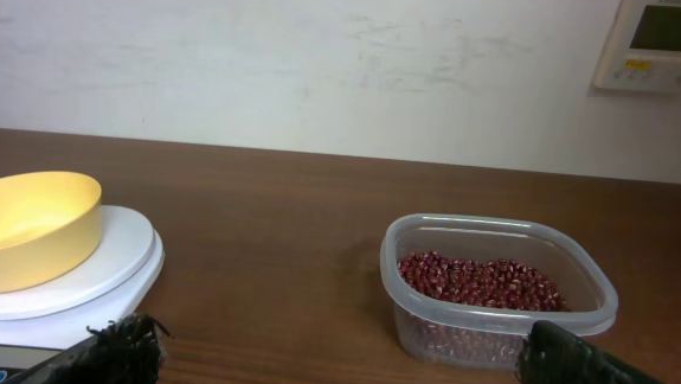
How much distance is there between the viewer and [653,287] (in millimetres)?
381

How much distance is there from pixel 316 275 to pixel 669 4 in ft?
1.850

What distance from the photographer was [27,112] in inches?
24.96

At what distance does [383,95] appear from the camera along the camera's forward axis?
1.911 ft

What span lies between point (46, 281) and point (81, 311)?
3.2 centimetres

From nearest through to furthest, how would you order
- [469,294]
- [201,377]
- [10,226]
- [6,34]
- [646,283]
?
1. [201,377]
2. [469,294]
3. [10,226]
4. [646,283]
5. [6,34]

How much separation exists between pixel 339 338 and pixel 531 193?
38.5cm

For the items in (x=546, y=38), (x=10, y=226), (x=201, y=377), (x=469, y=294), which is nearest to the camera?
(x=201, y=377)

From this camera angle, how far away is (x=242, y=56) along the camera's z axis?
0.568 m

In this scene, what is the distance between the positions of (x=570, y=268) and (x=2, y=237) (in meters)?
0.473

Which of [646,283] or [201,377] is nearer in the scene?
[201,377]

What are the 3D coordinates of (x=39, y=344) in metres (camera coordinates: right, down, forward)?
(-0.204, 0.103, 0.260)

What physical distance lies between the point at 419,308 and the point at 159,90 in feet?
1.775

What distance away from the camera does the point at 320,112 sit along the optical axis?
601 mm

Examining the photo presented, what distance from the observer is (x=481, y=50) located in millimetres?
541

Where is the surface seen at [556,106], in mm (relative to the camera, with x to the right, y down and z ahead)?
(324, -129, 571)

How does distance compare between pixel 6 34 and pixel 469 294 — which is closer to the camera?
pixel 469 294

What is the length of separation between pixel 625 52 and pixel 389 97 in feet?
1.080

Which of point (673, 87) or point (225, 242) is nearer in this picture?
point (225, 242)

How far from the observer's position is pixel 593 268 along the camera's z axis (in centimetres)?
28.0

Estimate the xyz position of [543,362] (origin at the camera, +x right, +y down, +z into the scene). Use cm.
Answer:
(4.6, 3.9, 8.6)

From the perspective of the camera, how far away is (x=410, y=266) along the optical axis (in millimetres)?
324

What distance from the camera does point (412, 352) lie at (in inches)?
11.47
